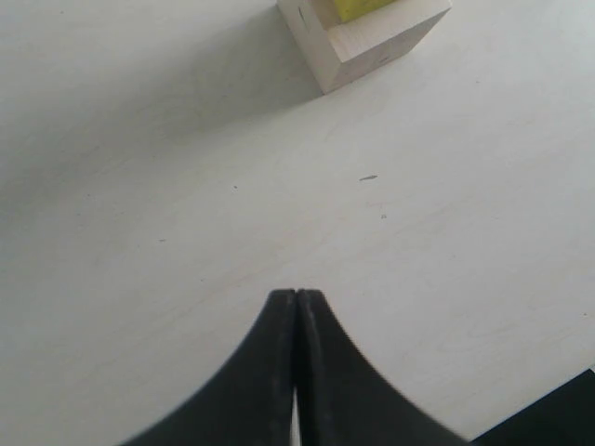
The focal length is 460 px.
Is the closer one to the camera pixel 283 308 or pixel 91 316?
pixel 283 308

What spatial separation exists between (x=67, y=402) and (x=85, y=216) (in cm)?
13.7

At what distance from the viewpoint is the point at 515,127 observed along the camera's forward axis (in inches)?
14.38

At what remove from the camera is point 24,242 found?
1.111ft

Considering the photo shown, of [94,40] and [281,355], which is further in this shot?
[94,40]

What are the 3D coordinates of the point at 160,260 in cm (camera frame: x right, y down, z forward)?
(-10.2, 4.4, 34.5)

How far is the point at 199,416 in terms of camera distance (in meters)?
0.064

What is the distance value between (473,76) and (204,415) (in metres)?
0.360

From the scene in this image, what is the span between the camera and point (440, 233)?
0.359 meters

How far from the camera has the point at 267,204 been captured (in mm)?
351

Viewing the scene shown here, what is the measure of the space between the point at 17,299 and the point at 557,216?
41.5 centimetres

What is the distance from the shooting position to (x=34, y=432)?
33.7cm

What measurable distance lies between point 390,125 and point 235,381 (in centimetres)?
30.9

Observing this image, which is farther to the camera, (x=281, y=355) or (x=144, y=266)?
(x=144, y=266)

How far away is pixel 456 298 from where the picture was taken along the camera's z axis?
35.9 centimetres

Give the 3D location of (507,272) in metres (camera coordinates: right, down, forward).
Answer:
(0.166, 0.055, 0.362)

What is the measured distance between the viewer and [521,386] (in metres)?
0.360

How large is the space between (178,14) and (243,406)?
342mm

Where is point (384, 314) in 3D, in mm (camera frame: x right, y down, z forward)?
(68, 87, 355)

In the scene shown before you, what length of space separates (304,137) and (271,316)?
26.6cm

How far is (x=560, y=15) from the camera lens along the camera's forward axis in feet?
1.214
